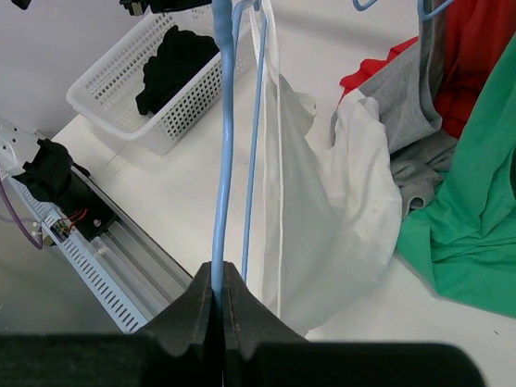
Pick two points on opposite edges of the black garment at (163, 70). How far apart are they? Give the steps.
Actual size ≈ 17.7 cm
Endpoints: (136, 98), (198, 36)
Size in the image = √((198 - 136)² + (98 - 36)²) = 88 px
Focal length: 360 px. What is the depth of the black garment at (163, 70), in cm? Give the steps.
Depth = focal length · actual size / size in the image = 360 · 17.7 / 88 = 72.4 cm
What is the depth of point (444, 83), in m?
0.446
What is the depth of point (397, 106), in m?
0.467
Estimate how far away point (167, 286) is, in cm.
55.5
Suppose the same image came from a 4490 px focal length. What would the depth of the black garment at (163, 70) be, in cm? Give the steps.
Depth = focal length · actual size / size in the image = 4490 · 17.7 / 88 = 903.1 cm
